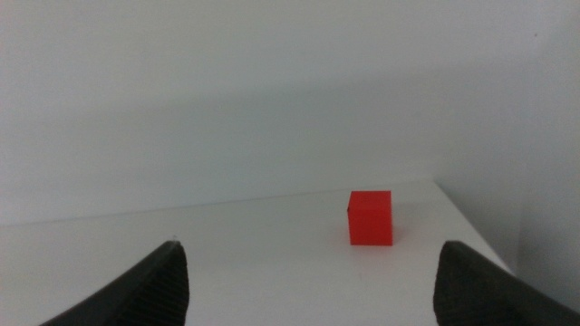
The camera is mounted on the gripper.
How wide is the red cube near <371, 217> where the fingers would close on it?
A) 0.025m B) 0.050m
B
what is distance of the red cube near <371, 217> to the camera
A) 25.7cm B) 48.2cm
B
